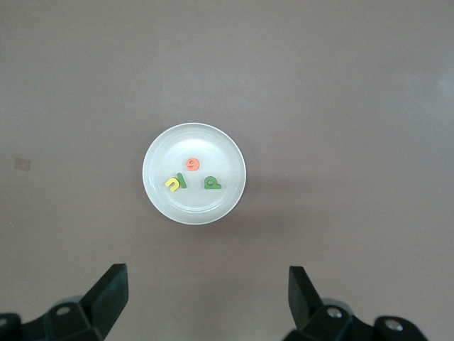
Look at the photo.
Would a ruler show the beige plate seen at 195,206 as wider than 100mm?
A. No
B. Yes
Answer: B. Yes
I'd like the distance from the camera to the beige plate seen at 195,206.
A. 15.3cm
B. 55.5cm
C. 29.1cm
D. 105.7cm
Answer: B. 55.5cm
